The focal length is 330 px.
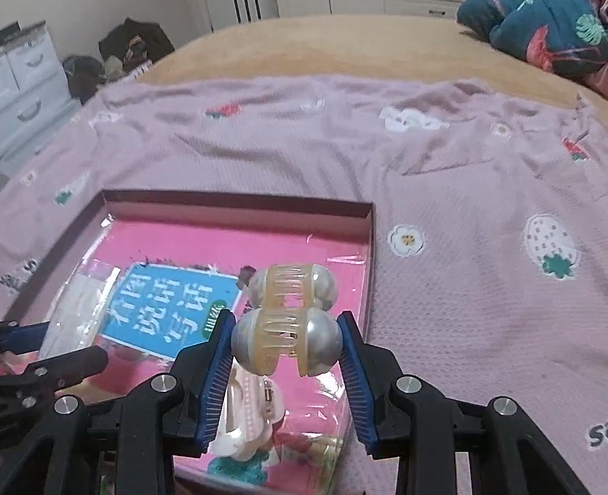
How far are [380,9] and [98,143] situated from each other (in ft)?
7.566

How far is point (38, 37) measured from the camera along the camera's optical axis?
882 mm

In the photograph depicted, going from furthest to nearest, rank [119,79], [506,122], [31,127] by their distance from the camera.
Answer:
[119,79] > [31,127] > [506,122]

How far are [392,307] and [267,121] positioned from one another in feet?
1.050

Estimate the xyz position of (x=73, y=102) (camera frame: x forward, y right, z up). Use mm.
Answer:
(1192, -1089, 689)

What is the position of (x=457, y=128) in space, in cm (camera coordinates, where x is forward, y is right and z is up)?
(39.7, 21.1, 15.8)

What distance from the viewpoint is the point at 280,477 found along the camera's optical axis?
0.166 meters

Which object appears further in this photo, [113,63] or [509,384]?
[113,63]

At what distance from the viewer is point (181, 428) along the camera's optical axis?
2.57 inches

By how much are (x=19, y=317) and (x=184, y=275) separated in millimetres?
179

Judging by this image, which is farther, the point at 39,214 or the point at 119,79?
the point at 119,79

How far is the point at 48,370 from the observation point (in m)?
0.127

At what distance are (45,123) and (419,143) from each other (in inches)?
59.37

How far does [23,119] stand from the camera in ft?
3.073

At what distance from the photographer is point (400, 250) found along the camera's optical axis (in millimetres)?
275

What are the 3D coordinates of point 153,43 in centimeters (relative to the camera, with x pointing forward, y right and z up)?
(171.8, -97.4, 134.2)

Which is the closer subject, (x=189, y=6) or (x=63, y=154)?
(x=63, y=154)

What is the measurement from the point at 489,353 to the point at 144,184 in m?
0.400

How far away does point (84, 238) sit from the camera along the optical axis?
1.013 feet

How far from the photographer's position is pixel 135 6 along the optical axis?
1790 mm

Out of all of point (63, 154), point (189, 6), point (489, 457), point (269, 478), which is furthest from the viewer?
point (189, 6)

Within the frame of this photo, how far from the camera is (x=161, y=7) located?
6.831ft

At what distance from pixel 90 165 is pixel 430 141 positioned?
490mm
